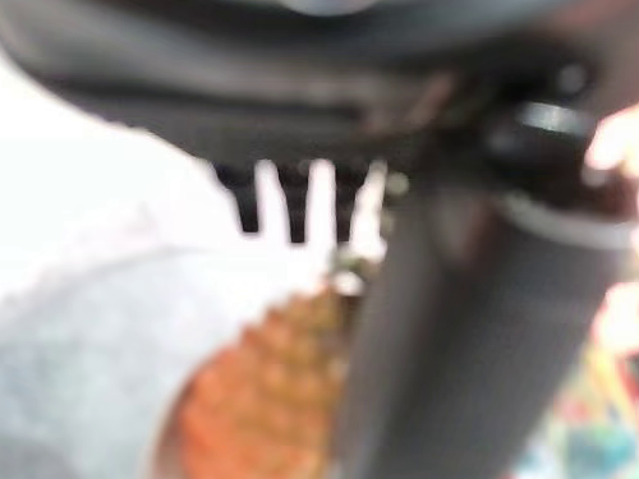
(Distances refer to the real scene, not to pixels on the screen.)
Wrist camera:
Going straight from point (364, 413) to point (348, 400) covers 6 mm.
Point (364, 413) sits 71 mm from the camera.
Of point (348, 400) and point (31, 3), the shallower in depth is point (31, 3).
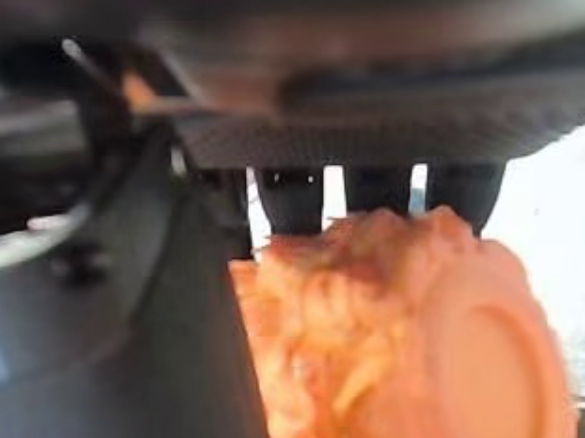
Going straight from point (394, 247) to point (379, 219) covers 6 mm.
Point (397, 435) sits 84 mm from the camera.
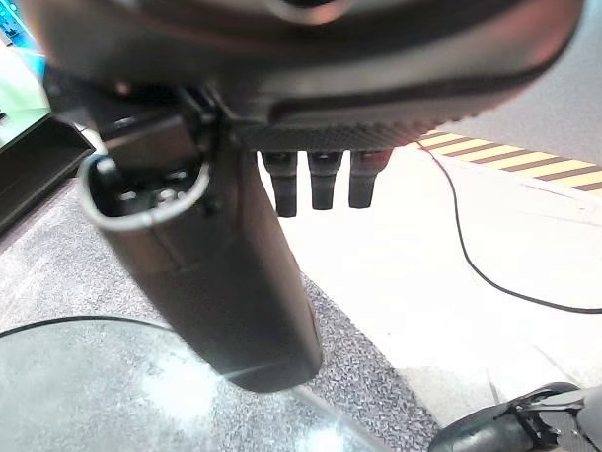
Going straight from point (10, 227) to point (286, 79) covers 1399 mm.
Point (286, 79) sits 51 mm from the camera.
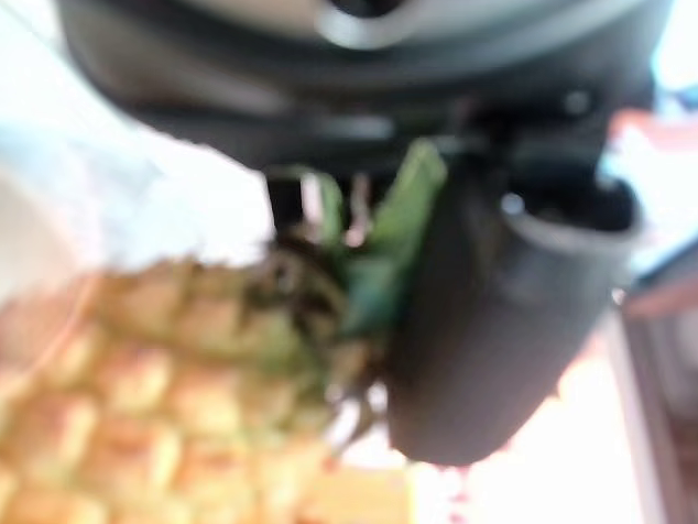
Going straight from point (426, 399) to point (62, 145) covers 215 mm.
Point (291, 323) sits 70 mm from the camera.
